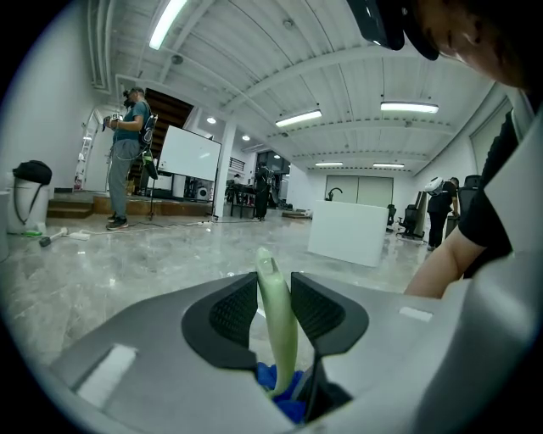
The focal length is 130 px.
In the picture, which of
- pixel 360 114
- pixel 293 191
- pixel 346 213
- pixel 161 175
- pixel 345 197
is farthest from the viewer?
pixel 293 191

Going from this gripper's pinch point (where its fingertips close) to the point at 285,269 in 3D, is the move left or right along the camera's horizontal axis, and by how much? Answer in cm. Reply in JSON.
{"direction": "right", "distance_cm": 7.9}

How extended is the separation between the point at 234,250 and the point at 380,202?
651.6 centimetres

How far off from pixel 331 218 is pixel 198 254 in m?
1.21

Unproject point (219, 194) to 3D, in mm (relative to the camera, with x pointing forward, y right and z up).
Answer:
(2940, -1309, 451)

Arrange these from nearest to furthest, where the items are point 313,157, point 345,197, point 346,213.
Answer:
point 346,213 < point 313,157 < point 345,197

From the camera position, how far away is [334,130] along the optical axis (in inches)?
110.50

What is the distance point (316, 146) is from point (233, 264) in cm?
472.7

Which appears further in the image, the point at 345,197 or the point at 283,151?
the point at 345,197

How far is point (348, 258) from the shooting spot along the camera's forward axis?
3.573 ft

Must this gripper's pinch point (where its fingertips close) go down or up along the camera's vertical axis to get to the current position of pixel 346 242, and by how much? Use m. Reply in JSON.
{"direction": "down", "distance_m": 0.231}

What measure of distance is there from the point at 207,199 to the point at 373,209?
138.99 inches

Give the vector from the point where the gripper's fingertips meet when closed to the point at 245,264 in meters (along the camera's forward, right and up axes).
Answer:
(0.754, -0.206, -0.318)

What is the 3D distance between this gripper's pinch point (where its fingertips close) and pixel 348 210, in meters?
1.21

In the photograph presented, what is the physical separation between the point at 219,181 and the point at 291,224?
7.117 ft

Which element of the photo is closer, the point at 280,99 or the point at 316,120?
the point at 280,99

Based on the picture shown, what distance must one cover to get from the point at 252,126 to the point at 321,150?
8.892ft

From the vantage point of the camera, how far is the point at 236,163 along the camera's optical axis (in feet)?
28.73

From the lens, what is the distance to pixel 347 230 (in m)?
1.10

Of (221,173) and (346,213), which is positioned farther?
(221,173)

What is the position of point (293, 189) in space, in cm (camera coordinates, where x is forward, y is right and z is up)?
(694.2, 113.8, 131.3)

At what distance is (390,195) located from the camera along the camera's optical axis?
4.56 metres

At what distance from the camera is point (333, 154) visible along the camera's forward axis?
4.51 m

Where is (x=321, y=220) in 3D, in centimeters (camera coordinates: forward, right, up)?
(123.9, 48.9, -7.8)

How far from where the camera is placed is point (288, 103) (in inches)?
93.91

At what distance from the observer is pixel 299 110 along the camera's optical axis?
2556mm

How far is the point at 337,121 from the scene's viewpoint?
2.68m
